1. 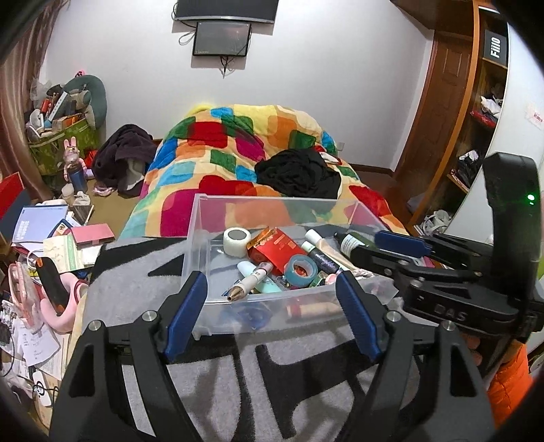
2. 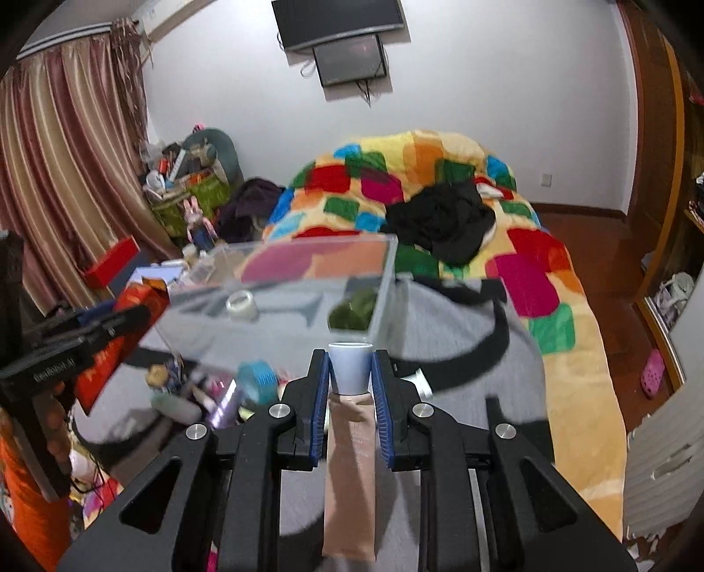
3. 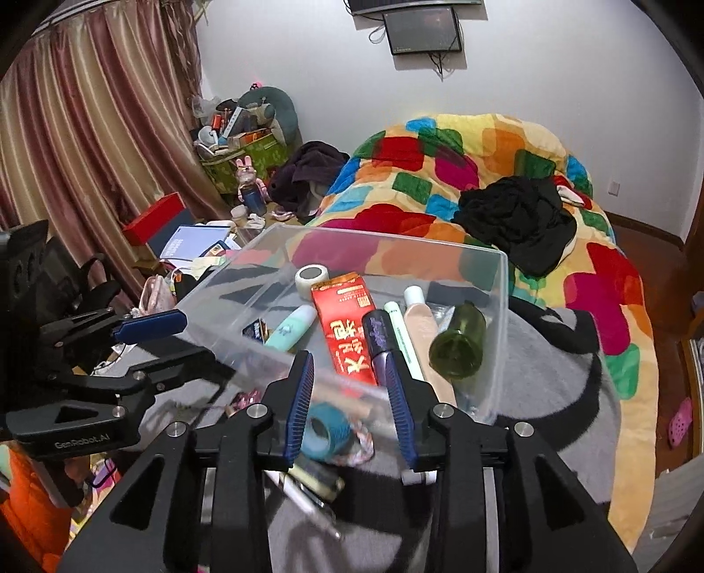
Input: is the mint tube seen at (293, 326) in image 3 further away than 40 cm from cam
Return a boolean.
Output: false
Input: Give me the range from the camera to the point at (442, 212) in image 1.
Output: 127 cm
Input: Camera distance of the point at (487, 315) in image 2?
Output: 26 cm
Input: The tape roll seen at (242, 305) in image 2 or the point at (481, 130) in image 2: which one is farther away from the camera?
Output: the point at (481, 130) in image 2
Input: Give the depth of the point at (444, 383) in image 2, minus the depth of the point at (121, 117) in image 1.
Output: -101 cm
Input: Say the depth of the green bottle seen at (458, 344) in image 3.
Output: 17 cm
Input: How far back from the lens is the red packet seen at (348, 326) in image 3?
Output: 25 cm
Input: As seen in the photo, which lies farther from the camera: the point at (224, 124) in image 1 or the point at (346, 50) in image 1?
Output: the point at (346, 50) in image 1
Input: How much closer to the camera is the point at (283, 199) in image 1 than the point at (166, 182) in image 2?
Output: 126 cm
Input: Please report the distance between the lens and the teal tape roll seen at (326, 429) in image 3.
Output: 17 cm
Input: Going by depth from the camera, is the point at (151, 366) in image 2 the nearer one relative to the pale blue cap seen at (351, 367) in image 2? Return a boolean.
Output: false
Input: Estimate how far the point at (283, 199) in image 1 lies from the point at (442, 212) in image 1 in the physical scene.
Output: 166 cm
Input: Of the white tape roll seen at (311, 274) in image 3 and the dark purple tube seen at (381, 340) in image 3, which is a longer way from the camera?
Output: the white tape roll
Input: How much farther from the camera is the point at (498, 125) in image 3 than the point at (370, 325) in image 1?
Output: 53 cm
